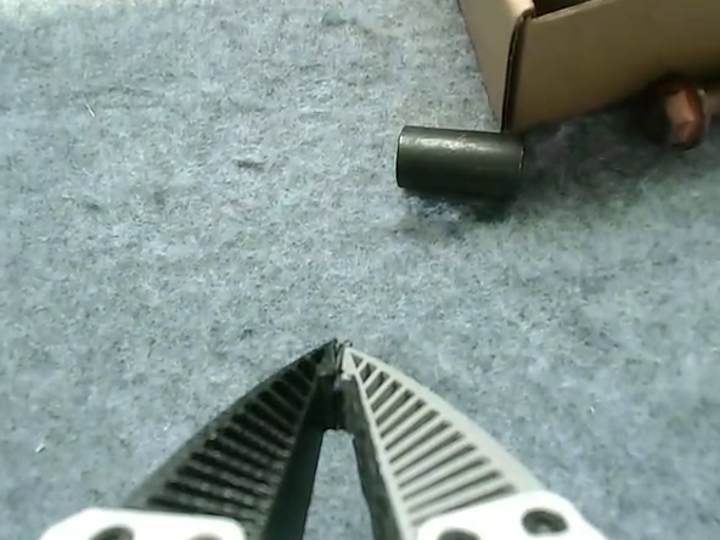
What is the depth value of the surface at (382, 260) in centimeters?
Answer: About 16.2 cm
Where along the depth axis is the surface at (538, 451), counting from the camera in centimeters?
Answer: About 14.0 cm
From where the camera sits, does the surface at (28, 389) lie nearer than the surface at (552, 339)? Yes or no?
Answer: No
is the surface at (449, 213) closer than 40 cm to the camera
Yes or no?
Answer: Yes
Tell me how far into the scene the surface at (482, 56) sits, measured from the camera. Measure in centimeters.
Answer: About 16.3 cm
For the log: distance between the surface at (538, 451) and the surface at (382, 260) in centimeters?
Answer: About 6.6 cm
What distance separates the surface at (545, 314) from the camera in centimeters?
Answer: About 14.8 cm
